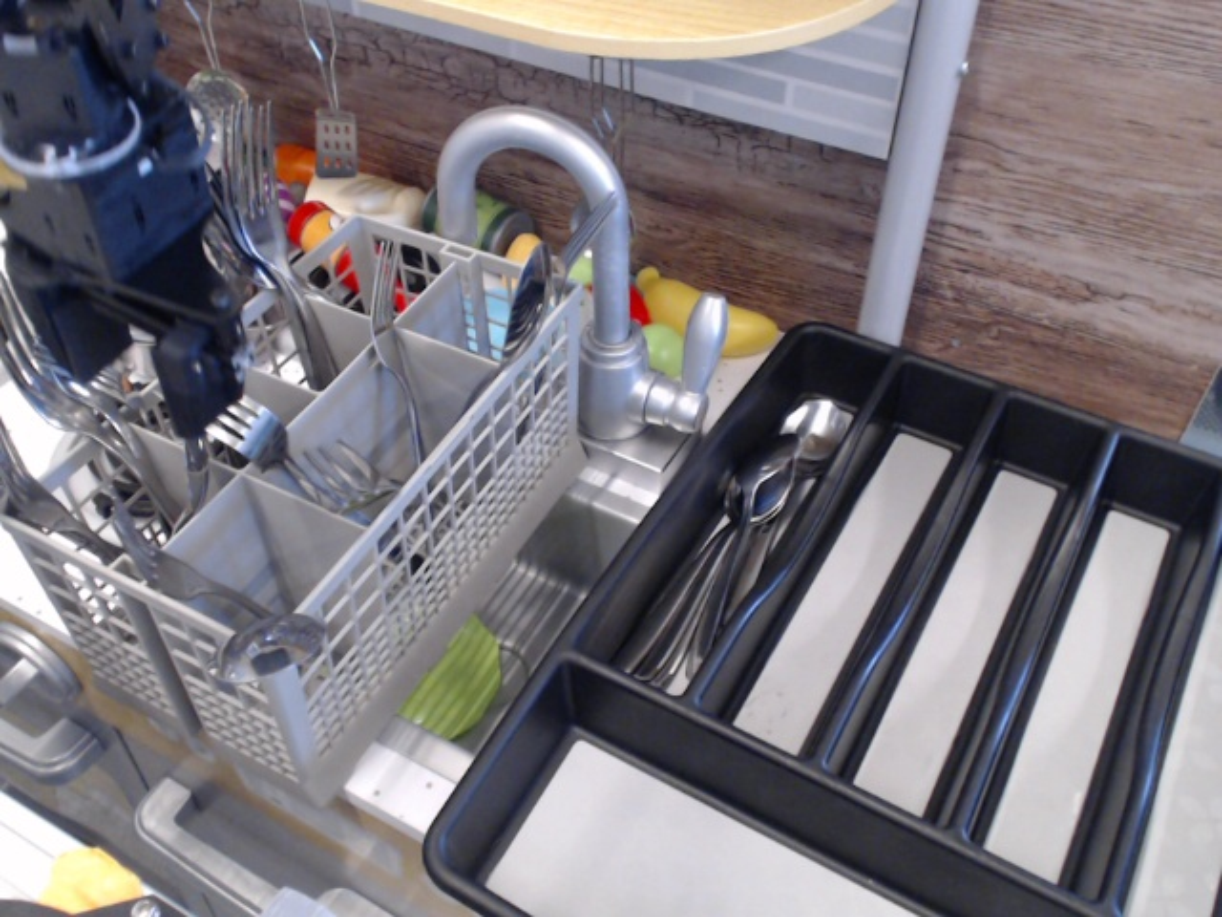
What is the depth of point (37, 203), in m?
0.35
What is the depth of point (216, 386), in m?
0.40
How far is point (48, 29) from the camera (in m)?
0.30
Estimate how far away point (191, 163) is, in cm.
36.4
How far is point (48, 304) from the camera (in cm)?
38.8
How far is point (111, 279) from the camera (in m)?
0.36
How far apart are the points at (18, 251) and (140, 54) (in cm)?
9.4
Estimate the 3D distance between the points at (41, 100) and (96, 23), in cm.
3.0
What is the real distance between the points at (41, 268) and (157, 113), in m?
0.08
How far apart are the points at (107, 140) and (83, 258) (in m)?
0.04
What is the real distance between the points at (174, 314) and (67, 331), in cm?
6.2
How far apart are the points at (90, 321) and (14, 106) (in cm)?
10.7
